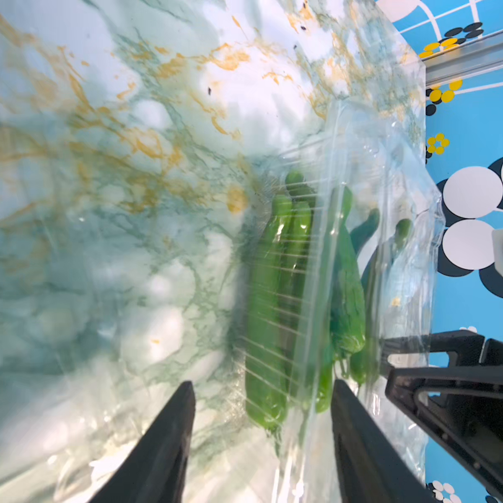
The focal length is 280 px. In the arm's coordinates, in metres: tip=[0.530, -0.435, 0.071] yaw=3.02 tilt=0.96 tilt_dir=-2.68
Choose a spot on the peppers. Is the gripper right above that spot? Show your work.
Peppers: at (268, 304)
Where the gripper would land: (178, 361)
Error right in the image ≈ 0.043 m
Error up in the image ≈ 0.018 m
Image right, in the arm's axes = (cos(yaw), sin(yaw)) = (cos(3.02), sin(3.02)) = (-0.993, 0.121)
Image up, in the arm's axes = (-sin(yaw), cos(yaw)) = (-0.121, -0.993)
Move = error right × image right + error up × image up = 0.043 × (-0.993, 0.121) + 0.018 × (-0.121, -0.993) = (-0.045, -0.013) m
Target = tip + move = (0.530, -0.435) + (-0.045, -0.013) = (0.485, -0.448) m
Distance to move = √((-0.045)² + (-0.013)²) = 0.047 m
Lined up (within 0.02 m)? 0.047 ≥ 0.02, so no
